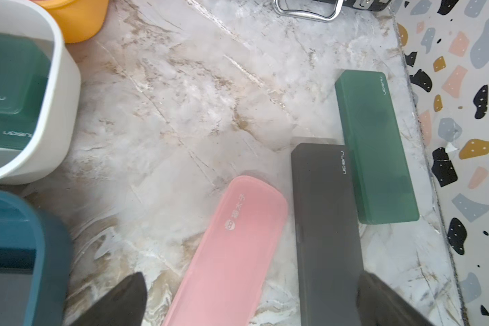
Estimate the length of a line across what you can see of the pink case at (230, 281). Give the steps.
Physical size ≈ 7.8 cm
Edge pixels: (190, 264), (260, 295)
Apparent size = √((260 - 190)² + (295 - 264)²) = 77 px
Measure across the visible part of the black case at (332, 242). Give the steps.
Physical size ≈ 7.3 cm
Edge pixels: (296, 245), (360, 241)
Apparent size = √((360 - 296)² + (245 - 241)²) = 64 px
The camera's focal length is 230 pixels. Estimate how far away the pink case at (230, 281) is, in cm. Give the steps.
Depth = focal length · physical size / apparent size = 230 · 7.8 / 77 = 23.3 cm
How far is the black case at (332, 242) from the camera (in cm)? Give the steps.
Depth = focal length · physical size / apparent size = 230 · 7.3 / 64 = 26.2 cm
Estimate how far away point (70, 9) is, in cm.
23.2
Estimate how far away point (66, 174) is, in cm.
24.0
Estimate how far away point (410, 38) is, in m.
0.441
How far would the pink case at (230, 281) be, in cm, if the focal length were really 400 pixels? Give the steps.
Depth = focal length · physical size / apparent size = 400 · 7.8 / 77 = 40.5 cm
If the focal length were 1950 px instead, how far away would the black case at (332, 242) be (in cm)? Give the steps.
Depth = focal length · physical size / apparent size = 1950 · 7.3 / 64 = 222.4 cm
